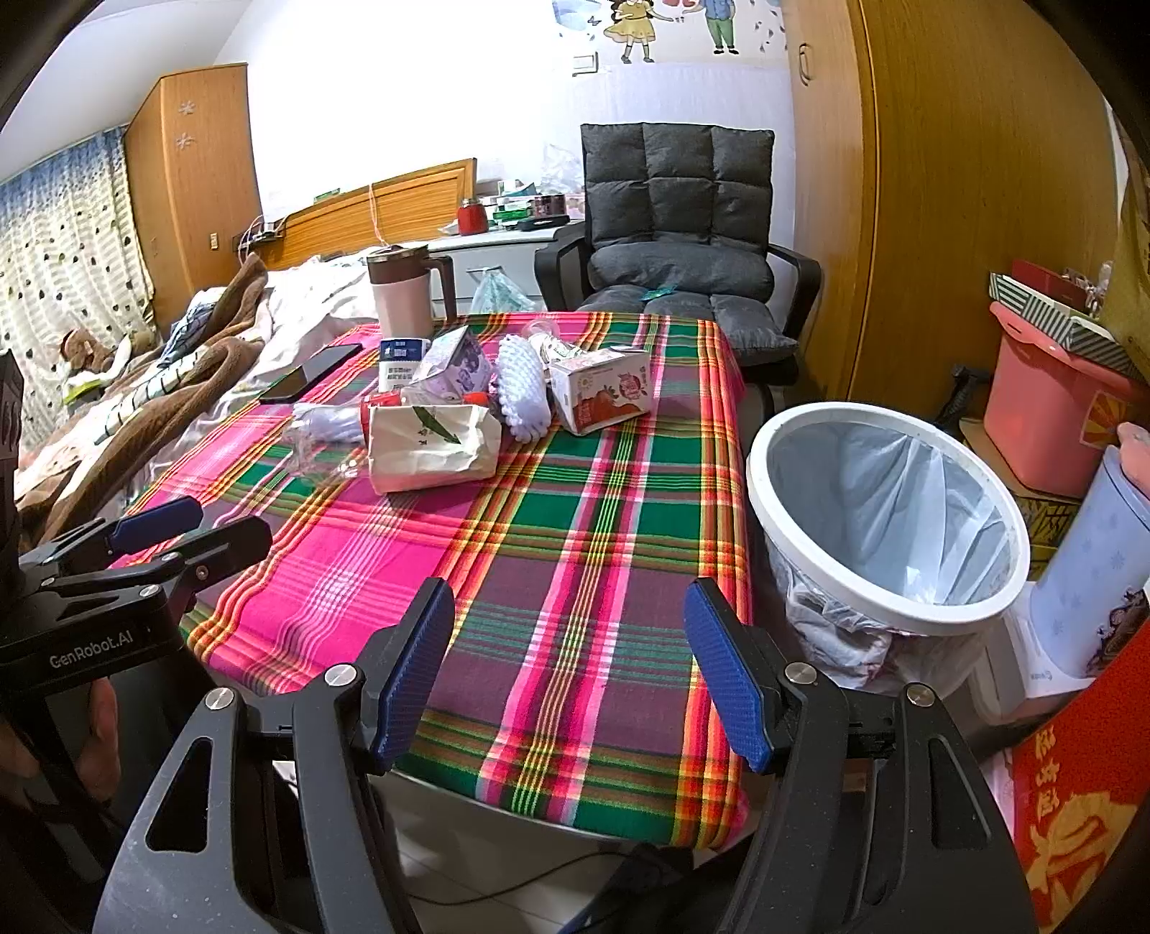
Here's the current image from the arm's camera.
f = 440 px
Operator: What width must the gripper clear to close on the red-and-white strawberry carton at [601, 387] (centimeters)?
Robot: roughly 7.5 cm
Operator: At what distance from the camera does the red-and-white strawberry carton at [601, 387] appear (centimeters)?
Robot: It's roughly 32.8 cm from the lens.
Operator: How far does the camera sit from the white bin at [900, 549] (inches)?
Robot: The white bin at [900, 549] sits about 13.1 in away.
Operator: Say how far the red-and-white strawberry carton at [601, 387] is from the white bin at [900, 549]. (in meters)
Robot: My estimate is 0.328 m.
